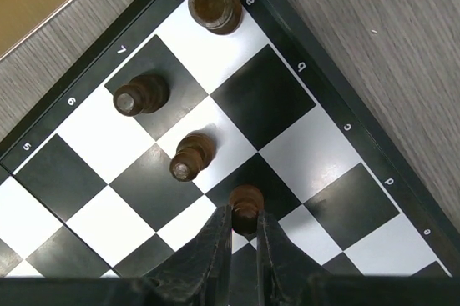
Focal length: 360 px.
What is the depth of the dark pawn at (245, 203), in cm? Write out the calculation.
Physical size ≈ 2.2 cm
Endpoints: (236, 232), (252, 185)
Size in the image = √((252 - 236)² + (232 - 185)²) = 50 px
Depth = focal length · physical size / size in the image = 360 · 2.2 / 50 = 15.8 cm
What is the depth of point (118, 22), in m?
0.14
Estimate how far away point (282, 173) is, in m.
0.16
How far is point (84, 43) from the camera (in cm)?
16.1
